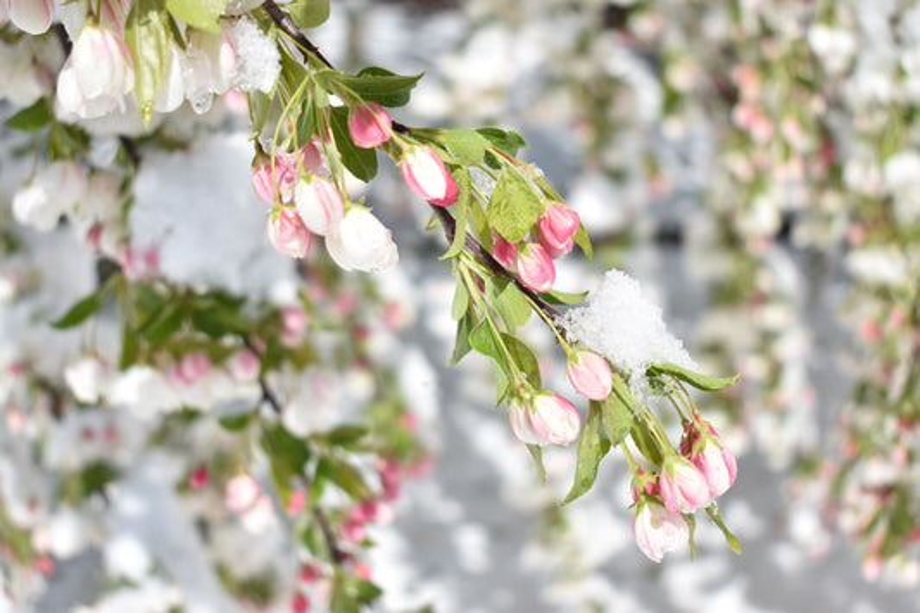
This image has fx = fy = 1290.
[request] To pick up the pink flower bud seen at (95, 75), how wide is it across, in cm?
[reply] 1.8 centimeters.
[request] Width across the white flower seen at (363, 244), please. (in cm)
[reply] 1.9 centimeters.
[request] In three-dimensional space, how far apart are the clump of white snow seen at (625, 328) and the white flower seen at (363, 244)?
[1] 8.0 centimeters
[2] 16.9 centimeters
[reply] [1]
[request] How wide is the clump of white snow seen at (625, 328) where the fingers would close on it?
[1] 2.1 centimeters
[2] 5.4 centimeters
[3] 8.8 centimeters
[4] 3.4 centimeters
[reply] [1]
